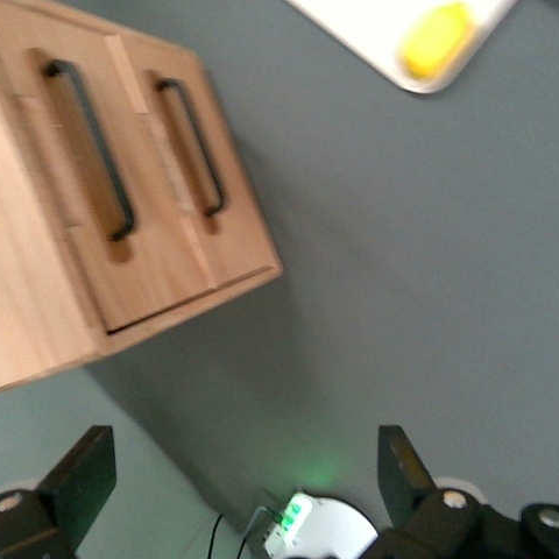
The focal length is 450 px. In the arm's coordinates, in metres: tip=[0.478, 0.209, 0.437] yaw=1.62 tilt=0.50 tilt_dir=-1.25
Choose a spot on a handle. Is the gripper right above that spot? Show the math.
Handle: at (56, 66)
Spot straight below the gripper: (438, 235)
Offset right in the picture ~ -0.289 m
Offset up in the picture ~ 0.177 m
Picture right, in the arm's axes = (cos(yaw), sin(yaw)) = (cos(1.62), sin(1.62)) = (-0.049, 0.999)
Picture up, in the arm's axes = (-sin(yaw), cos(yaw)) = (-0.999, -0.049)
Move = offset right * picture right + offset up * picture up = -0.289 * (-0.049, 0.999) + 0.177 * (-0.999, -0.049) = (-0.163, -0.297) m
New position = tip + move = (0.478, 0.209) + (-0.163, -0.297) = (0.315, -0.088) m
Distance to move = sqrt((-0.163)**2 + (-0.297)**2) = 0.339 m
Lined up (within 0.02 m)? 0.339 >= 0.02, so no
